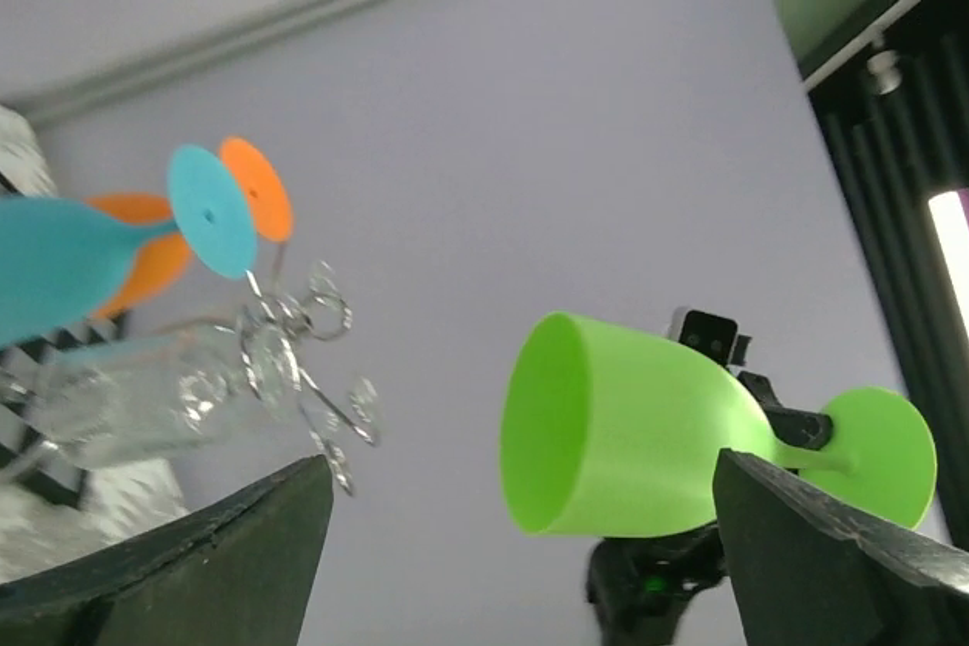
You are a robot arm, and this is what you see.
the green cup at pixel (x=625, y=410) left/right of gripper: right
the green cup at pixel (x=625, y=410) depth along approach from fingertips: 5.0 cm
